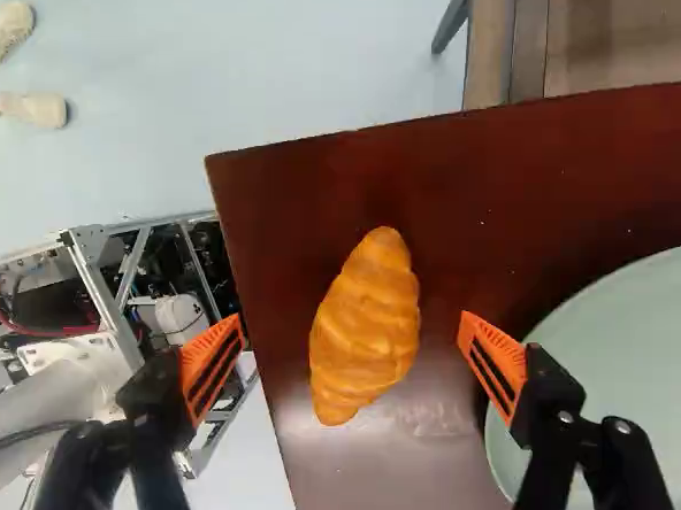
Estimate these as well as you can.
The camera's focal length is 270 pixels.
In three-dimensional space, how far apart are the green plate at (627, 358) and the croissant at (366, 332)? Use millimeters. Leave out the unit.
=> 176
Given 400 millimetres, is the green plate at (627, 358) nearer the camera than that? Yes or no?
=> Yes
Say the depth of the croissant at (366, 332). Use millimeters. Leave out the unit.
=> 151
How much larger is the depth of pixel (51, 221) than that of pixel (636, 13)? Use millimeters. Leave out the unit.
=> 745
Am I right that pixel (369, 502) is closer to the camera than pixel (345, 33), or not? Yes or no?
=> Yes
